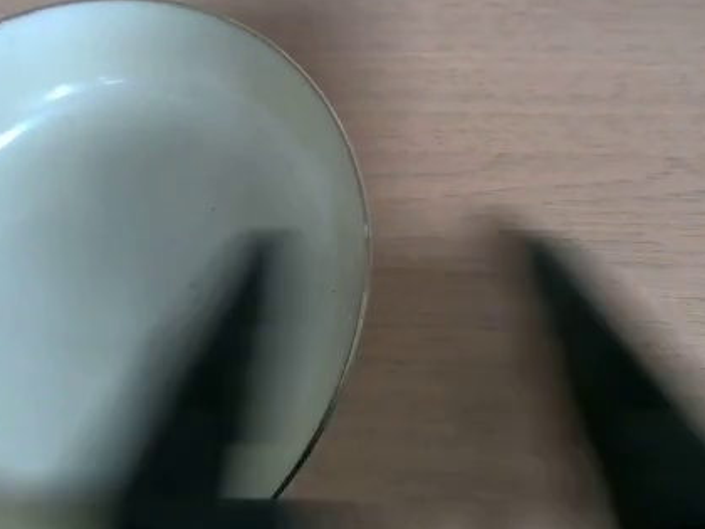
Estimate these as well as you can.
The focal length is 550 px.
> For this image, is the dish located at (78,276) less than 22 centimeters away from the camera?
yes
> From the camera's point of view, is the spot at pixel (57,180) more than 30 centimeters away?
no
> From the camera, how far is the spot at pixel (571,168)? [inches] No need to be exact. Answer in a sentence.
The spot at pixel (571,168) is at a depth of 7 inches.
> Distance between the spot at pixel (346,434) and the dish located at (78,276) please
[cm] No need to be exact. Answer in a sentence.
The dish located at (78,276) lies at a distance from the spot at pixel (346,434) of about 9 centimeters.
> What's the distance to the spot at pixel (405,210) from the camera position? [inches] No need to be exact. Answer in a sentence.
Seen from the camera, the spot at pixel (405,210) lies at a depth of 7 inches.
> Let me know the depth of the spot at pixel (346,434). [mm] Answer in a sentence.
Seen from the camera, the spot at pixel (346,434) lies at a depth of 143 millimeters.
